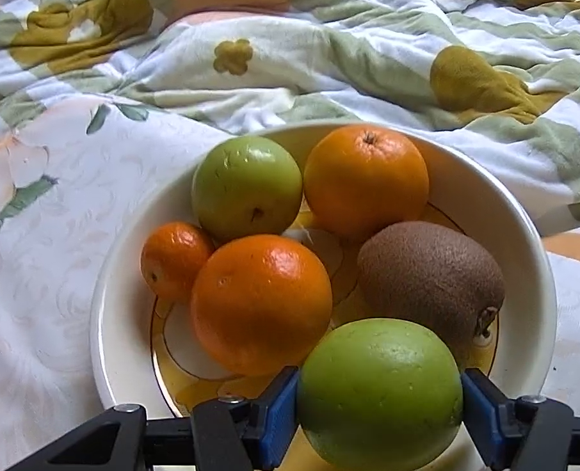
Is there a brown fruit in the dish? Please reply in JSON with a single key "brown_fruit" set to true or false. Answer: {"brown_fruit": true}
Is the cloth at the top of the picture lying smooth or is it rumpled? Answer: Rumpled
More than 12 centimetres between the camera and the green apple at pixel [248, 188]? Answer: yes
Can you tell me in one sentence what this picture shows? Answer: A gripper with dark blue fingers holds a round green fruit over a pale dish of assorted fruit, which sits on patterned fabric.
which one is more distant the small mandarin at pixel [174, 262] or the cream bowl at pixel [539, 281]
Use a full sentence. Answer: Looking at the small mandarin at pixel [174, 262] and the cream bowl at pixel [539, 281], the one further back is the small mandarin.
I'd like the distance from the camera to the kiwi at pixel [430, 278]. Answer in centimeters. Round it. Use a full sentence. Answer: Along the camera's viewing axis, the kiwi at pixel [430, 278] is 17 centimetres out.
